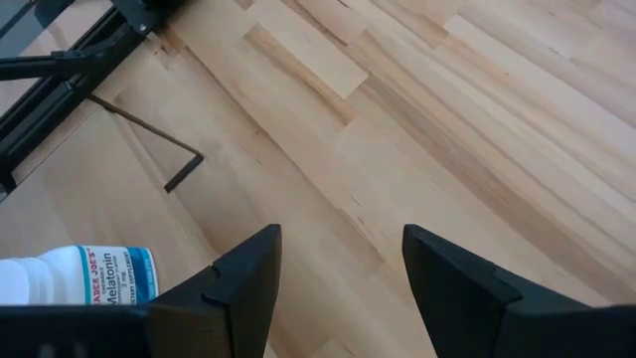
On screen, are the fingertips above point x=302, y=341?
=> yes
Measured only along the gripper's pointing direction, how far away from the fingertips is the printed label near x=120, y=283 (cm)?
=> about 6.3 centimeters
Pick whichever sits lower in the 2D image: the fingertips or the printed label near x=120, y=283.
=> the printed label near x=120, y=283
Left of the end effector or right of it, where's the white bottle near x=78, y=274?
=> left
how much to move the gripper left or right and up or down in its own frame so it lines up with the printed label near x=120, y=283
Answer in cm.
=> left 12.8 centimeters, down 7.0 centimeters
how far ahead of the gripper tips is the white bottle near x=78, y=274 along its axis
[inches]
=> about 1.8 inches
